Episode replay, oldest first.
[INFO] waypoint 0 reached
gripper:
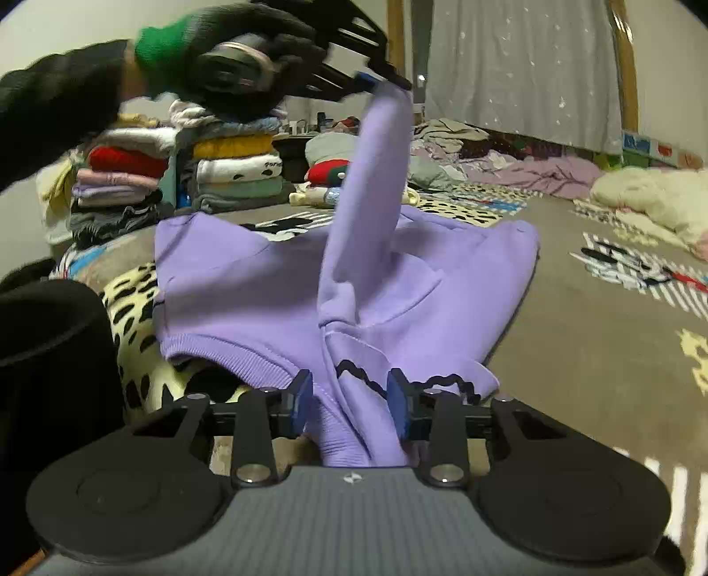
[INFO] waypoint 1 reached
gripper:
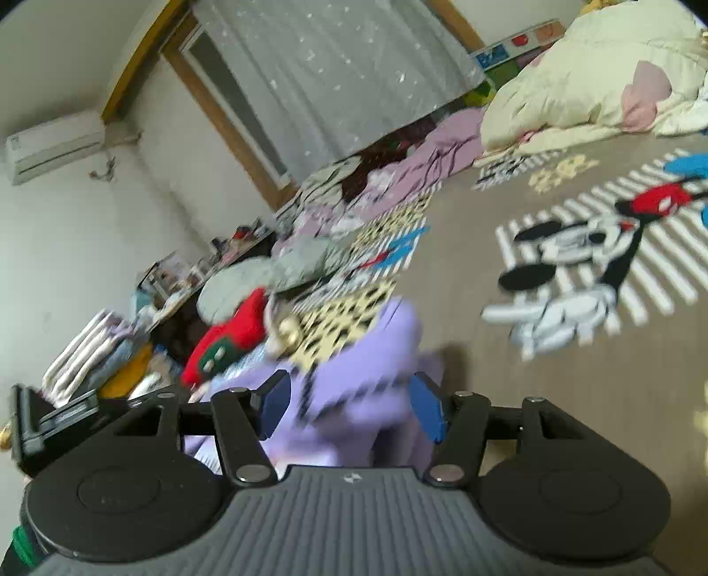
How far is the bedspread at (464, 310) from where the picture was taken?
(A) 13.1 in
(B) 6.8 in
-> (A)
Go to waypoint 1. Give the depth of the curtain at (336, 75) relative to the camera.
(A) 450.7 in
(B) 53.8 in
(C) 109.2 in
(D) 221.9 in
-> (B)
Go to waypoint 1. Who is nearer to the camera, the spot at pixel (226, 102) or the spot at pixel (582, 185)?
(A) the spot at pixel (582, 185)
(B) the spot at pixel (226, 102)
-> (A)
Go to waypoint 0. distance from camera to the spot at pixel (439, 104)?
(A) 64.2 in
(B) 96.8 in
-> (A)
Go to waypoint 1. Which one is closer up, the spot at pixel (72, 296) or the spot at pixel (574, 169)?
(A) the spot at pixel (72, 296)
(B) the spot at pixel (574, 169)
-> (B)
